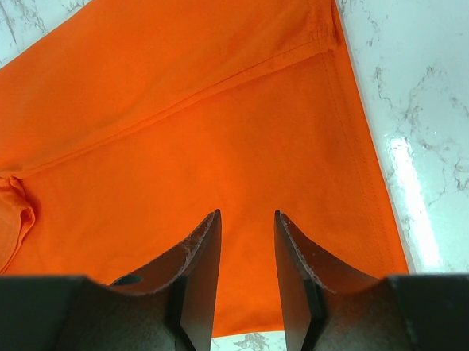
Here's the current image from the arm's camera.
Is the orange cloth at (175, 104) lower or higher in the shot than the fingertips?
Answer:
higher
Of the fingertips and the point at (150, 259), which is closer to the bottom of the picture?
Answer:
the point at (150, 259)
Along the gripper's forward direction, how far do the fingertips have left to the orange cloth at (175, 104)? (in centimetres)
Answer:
13.6
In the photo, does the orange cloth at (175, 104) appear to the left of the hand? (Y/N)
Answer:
Y
